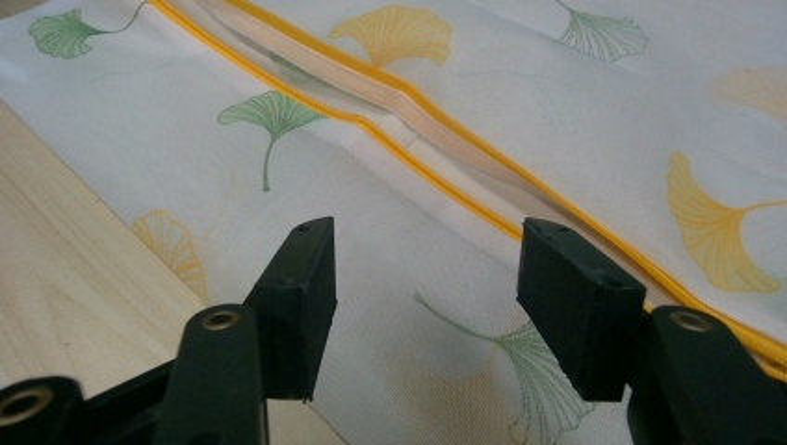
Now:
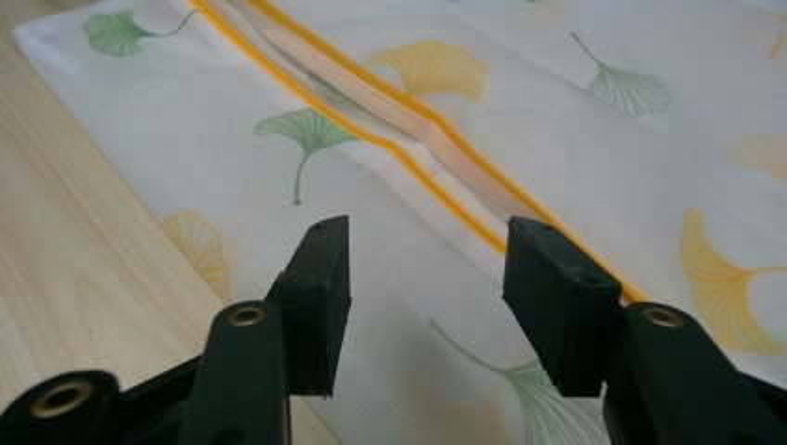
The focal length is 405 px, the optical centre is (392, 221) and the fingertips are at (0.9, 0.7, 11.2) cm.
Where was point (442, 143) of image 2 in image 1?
[414, 112]
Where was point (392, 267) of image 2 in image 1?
[371, 244]
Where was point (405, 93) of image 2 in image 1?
[370, 64]
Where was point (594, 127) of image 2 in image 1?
[570, 77]
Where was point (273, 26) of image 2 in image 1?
[227, 9]
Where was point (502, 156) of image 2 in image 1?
[476, 118]
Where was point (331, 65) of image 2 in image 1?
[291, 44]
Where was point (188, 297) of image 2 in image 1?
[165, 299]
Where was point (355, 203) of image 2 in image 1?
[327, 182]
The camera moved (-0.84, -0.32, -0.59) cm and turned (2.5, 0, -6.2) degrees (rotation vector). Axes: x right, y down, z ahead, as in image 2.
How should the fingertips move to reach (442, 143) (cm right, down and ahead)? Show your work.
In image 1: (414, 112)
Lens distortion: small
Without the rotation = (414, 112) rotated by (-2.5, 0, 6.2) degrees = (424, 134)
Disparity in x = 424 − 442 = -18 px
Pixels from centre = 424 − 392 = 32 px
Depth = (focal length × move right − pixels from centre × move ahead) / disparity = (405 × (-0.84) − 32 × (-0.59)) / (-18) = (-340.2 − (-18.88)) / (-18) = -321.32 / (-18) = 17.9 cm
Right of the camera = (x − centre x) × depth / focal length = (442 − 392) × 17.9 / 405 = 2.2 cm
Down from the camera = (y − centre y) × depth / focal length = (143 − 221) × 17.9 / 405 = -3.4 cm
Offset = (right, down, depth) − fingertips = (2.2, -3.4, 17.9) − (0.9, 0.7, 11.2) = (1.3, -4.1, 6.7) cm
Between the fingers? no
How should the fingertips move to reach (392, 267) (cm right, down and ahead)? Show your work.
In image 1: (371, 244)
Lens distortion: small
Without the rotation = (371, 244) rotated by (-2.5, 0, 6.2) degrees = (368, 259)
Disparity in x = 368 − 392 = -24 px
Pixels from centre = 368 − 392 = -24 px
Depth = (focal length × move right − pixels from centre × move ahead) / disparity = (405 × (-0.84) − (-24) × (-0.59)) / (-24) = (-340.2 − 14.16) / (-24) = -354.36 / (-24) = 14.8 cm
Right of the camera = (x − centre x) × depth / focal length = (392 − 392) × 14.8 / 405 = 0.0 cm
Down from the camera = (y − centre y) × depth / focal length = (267 − 221) × 14.8 / 405 = 1.7 cm
Offset = (right, down, depth) − fingertips = (0.0, 1.7, 14.8) − (0.9, 0.7, 11.2) = (-0.9, 1.0, 3.6) cm
Between the fingers? no
